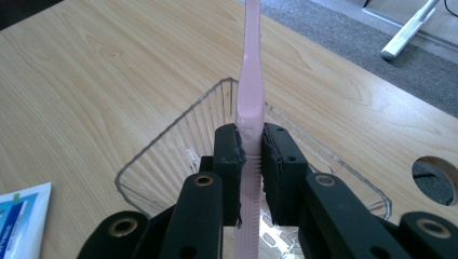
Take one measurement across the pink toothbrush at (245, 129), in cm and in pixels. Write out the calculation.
Actual size ~ 1.1 cm
Edge pixels: (236, 129), (262, 129)
Size in pixels = 262 - 236 = 26 px
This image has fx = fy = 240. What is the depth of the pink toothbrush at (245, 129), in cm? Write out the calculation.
Distance from the camera = focal length * actual size / size in pixels = 240 * 1.1 / 26 = 10.2 cm
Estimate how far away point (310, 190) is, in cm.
6.8
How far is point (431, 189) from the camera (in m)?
0.237
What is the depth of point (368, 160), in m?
0.238
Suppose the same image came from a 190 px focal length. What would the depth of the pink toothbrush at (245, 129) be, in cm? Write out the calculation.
Distance from the camera = focal length * actual size / size in pixels = 190 * 1.1 / 26 = 8.0 cm
